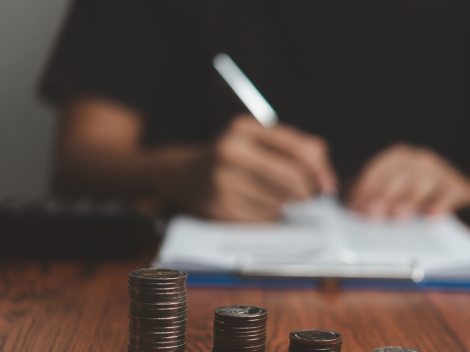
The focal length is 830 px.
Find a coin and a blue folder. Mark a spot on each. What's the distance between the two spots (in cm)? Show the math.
Coin: pixel (155, 284), depth: about 33.5 cm
Blue folder: pixel (343, 284), depth: about 47.6 cm
Difference across the image: about 8.2 cm
Depth difference = 47.6 - 33.5 = 14.1 cm
Total distance = sqrt(difference across the image^2 + depth difference^2) = sqrt(8.2^2 + 14.1^2) = 16.3 cm
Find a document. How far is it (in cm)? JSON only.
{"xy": [332, 247], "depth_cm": 51.0}
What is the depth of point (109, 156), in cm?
79.0
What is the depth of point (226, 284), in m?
0.47
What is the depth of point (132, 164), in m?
0.76
